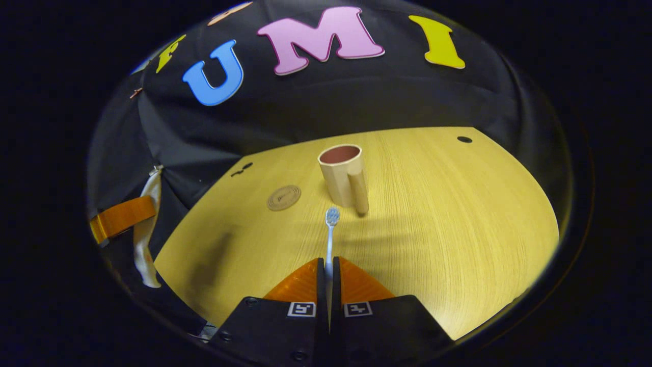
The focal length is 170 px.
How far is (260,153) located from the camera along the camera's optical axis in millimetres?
753

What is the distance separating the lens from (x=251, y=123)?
1.891 feet

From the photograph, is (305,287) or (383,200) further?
(383,200)

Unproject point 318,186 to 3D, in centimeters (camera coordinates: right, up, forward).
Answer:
(-1.8, 0.5, 37.5)

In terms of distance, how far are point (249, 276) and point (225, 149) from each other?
0.711 m

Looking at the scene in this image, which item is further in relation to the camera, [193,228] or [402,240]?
[193,228]

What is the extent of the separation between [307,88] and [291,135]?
0.236 meters

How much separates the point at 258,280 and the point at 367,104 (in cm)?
59.7

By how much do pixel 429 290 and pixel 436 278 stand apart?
2.0cm

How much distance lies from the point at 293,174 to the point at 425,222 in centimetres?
36.7

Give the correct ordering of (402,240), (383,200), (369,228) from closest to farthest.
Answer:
(402,240)
(369,228)
(383,200)

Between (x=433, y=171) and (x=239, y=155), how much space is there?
814 millimetres

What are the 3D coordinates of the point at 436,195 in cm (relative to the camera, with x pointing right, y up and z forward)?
(19.6, -1.6, 24.2)

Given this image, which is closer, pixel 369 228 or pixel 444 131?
pixel 369 228

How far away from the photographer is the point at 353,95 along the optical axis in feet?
1.459

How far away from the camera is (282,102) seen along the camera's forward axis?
491mm

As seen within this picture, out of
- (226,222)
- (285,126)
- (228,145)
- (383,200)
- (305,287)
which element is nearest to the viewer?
(305,287)

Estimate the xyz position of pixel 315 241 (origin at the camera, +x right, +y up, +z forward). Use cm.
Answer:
(-1.7, -9.5, 24.5)

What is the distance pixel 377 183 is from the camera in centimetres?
32.2

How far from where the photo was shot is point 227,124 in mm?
574

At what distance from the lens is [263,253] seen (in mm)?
246

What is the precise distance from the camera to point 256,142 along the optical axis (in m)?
0.664

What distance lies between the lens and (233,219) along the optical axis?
0.357 m
